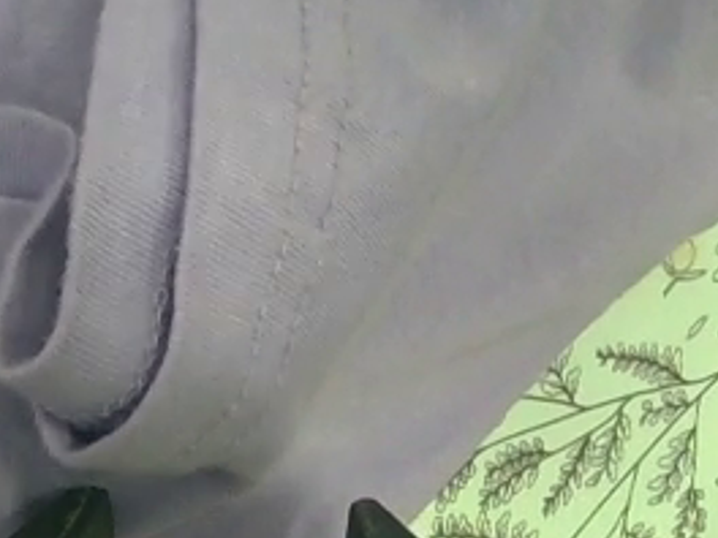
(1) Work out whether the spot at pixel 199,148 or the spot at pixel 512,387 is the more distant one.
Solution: the spot at pixel 512,387
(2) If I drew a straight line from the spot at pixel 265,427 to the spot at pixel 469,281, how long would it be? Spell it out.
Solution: five centimetres
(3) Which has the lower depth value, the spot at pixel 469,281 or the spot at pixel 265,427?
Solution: the spot at pixel 265,427
